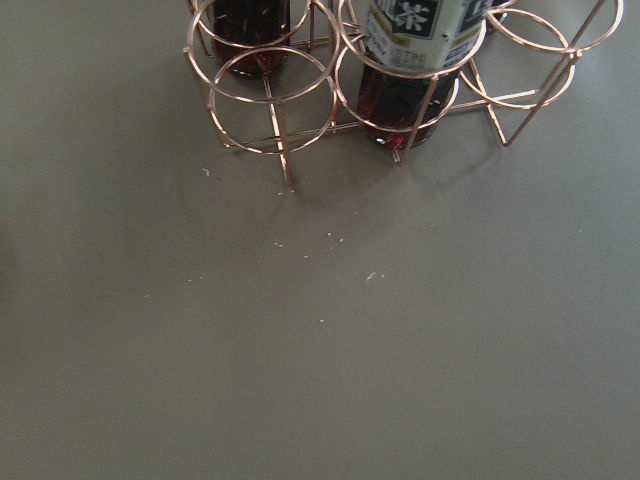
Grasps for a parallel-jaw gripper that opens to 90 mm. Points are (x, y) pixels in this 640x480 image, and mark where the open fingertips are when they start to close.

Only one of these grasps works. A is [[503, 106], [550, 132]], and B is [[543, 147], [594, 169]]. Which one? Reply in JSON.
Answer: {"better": "A", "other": "misses"}

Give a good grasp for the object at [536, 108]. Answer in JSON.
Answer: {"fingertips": [[510, 112], [541, 129]]}

